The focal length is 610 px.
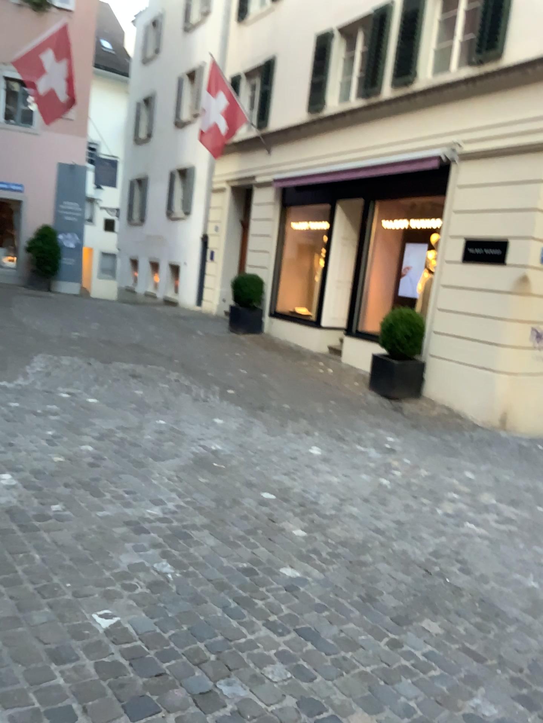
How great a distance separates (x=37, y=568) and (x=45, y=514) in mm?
552

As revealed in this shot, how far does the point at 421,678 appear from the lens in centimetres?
228

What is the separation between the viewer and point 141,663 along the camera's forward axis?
6.63 feet

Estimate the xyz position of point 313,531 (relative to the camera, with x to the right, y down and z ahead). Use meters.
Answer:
(0.25, 1.04, 3.55)

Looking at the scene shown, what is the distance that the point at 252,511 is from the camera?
3676 millimetres

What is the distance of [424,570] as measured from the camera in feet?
10.8

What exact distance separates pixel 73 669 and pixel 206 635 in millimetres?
502

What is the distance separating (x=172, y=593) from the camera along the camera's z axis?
2.50 metres

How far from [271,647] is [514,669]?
1038mm

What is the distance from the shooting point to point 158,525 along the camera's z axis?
10.4 ft

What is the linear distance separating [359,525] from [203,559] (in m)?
1.26

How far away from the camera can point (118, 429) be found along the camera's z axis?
15.8 feet

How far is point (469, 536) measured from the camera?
3.97 meters

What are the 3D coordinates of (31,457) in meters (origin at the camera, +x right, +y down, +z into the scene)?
(-1.49, 0.65, 3.78)

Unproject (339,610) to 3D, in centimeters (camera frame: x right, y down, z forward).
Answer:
(30, 112, 265)

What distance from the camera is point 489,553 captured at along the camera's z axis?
12.3 feet
